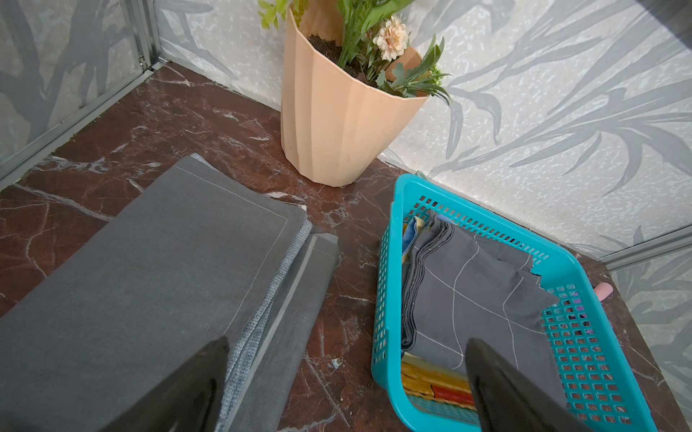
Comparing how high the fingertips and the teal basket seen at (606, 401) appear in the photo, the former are higher.
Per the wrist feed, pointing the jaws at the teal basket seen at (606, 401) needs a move down.
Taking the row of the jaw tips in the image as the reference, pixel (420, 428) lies below it.
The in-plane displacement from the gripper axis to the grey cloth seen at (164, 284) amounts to 17.9cm left and 7.9cm down.
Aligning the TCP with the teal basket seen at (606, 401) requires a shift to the right.
